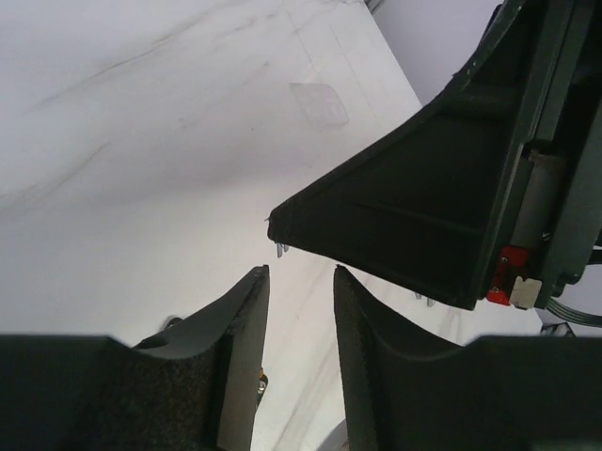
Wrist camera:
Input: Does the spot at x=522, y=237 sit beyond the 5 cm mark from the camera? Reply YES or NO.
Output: YES
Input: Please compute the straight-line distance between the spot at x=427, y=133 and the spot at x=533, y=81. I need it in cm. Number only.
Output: 3.0
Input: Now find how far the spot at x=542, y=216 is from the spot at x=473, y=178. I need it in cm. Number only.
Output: 2.3
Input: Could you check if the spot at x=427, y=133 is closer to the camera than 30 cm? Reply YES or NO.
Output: YES
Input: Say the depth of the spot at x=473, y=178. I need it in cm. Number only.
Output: 11.2
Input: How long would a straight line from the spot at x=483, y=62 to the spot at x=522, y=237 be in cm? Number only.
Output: 5.3
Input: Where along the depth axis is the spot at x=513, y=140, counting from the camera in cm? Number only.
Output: 10.0
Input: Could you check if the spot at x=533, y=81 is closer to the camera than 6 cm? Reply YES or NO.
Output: NO
